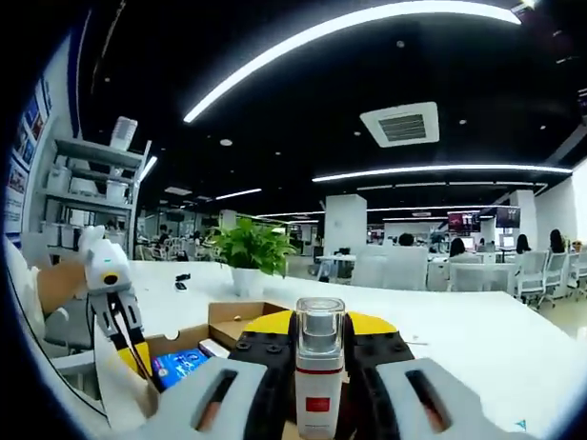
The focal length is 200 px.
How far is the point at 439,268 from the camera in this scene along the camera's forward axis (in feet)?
7.245

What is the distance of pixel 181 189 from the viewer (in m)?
5.087

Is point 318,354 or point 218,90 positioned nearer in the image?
point 318,354

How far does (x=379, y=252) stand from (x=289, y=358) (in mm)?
1215

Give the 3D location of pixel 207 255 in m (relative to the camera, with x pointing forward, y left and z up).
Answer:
(5.037, 2.352, -0.951)

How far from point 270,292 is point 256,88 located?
7.381 ft

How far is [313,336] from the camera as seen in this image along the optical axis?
0.095m

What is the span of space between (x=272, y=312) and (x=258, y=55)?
6.420 feet

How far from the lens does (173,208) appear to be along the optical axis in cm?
535.2

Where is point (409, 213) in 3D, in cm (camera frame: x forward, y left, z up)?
(465.6, -302.9, 17.3)

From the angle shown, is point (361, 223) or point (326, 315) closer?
point (326, 315)

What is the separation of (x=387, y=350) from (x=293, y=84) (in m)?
2.472

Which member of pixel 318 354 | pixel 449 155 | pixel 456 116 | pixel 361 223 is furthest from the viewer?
pixel 361 223

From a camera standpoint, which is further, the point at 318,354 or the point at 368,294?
the point at 368,294

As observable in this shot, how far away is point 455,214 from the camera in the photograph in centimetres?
256.6

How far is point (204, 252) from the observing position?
5.132 metres

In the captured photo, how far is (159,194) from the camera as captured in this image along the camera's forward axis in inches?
190.32

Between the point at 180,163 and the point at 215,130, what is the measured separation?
1707 mm

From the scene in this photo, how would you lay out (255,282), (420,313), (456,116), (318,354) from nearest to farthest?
(318,354) → (420,313) → (255,282) → (456,116)

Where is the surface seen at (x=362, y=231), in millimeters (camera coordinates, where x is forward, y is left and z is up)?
(5071, -1817, -314)

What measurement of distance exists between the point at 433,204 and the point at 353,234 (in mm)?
2370

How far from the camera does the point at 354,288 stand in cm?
105.2

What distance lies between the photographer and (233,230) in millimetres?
817
